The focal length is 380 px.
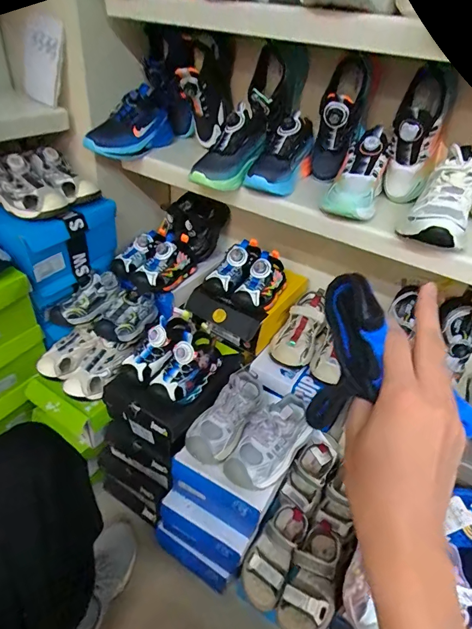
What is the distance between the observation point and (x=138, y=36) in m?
0.686

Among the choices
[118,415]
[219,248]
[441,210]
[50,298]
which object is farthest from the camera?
[219,248]

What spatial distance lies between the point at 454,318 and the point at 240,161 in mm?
527

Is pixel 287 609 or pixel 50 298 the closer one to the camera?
pixel 287 609

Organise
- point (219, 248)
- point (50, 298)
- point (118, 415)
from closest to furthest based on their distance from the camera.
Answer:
point (118, 415) < point (50, 298) < point (219, 248)

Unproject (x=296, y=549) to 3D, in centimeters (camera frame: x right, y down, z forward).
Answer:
(10.7, 41.4, 67.1)

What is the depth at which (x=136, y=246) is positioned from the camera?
0.894 m

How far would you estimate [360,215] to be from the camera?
0.629 m

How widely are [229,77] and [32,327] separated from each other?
0.672 meters

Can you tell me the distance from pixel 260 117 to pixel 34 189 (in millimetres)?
472

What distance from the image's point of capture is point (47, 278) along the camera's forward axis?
31.91 inches

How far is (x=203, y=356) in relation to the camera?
2.437 ft

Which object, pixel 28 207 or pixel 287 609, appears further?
pixel 28 207

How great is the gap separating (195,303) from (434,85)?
0.596 meters

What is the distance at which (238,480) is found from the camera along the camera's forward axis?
2.135 ft

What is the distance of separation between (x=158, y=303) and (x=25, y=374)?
12.99 inches

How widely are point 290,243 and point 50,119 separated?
2.014 ft

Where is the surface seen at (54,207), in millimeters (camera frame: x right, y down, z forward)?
(-366, -216, 771)

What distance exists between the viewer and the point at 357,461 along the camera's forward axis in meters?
0.256

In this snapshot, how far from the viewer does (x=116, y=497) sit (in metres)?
0.917

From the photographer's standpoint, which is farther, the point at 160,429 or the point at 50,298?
the point at 50,298

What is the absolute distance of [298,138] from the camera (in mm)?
723

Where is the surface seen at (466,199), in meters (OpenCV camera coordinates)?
(0.348, -0.173, 0.577)
